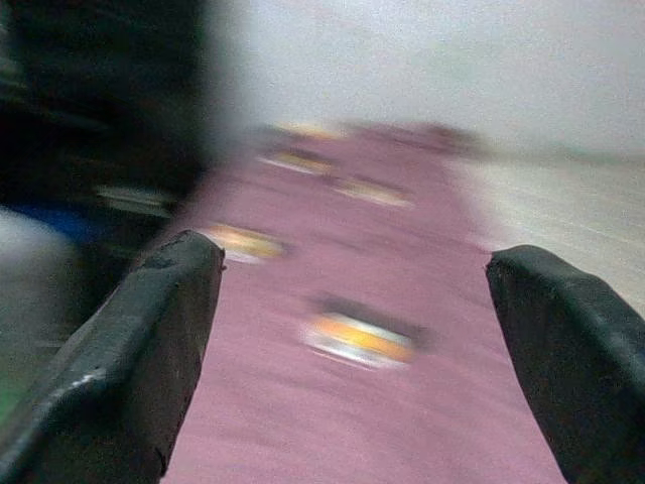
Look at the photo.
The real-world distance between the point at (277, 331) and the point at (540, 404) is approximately 20in.
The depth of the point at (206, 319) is 4in.
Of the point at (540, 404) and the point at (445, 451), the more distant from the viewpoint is the point at (445, 451).
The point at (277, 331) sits 22in from the camera.
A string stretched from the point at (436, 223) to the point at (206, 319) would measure 30in.
